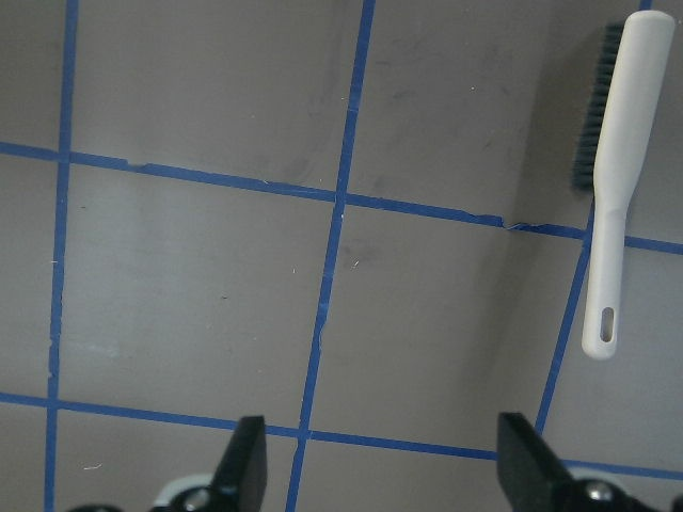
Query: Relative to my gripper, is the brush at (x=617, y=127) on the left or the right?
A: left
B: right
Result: B
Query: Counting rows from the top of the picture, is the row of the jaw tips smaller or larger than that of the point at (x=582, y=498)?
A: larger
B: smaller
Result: B
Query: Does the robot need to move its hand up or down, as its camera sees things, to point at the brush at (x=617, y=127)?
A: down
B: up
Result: B
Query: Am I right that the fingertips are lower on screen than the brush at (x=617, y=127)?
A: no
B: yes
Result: B
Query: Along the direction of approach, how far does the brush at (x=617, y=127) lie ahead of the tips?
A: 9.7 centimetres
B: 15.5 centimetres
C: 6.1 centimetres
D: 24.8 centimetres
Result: D
